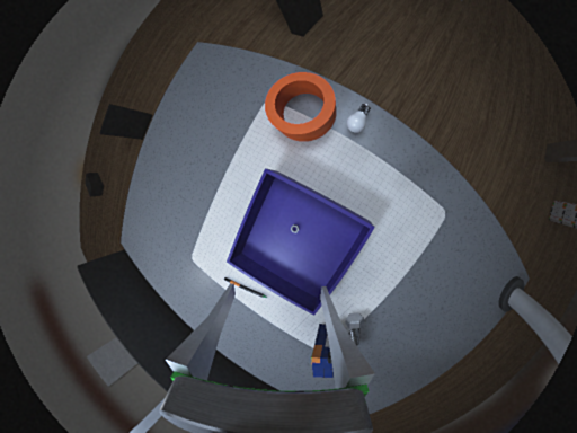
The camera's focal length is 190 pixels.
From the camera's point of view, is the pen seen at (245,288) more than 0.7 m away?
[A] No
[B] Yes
A
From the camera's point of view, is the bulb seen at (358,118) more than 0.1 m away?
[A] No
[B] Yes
B
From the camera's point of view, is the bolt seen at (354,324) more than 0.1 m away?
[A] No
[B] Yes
B
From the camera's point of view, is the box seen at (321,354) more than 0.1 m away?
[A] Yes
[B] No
A
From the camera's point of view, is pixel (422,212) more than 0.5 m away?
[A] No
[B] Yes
A
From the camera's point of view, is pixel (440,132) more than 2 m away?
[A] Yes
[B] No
B
